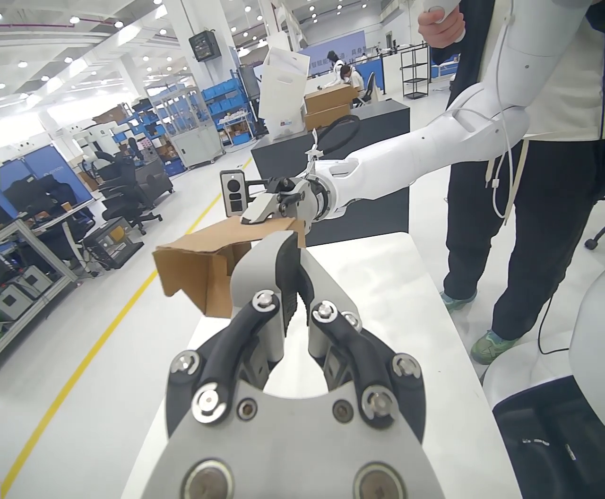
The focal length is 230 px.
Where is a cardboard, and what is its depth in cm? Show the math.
Location: (341, 94)
Edge pixels: (305, 104), (356, 91)
Size in the image = sqrt((356 - 305)^2 + (104 - 91)^2) = 53 px
Actual size: about 22.9 cm
Depth = focal length * actual size / size in the image = 230 * 22.9 / 53 = 99.4 cm
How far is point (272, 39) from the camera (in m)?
5.927
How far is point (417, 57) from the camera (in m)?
5.185
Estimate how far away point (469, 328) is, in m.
1.038
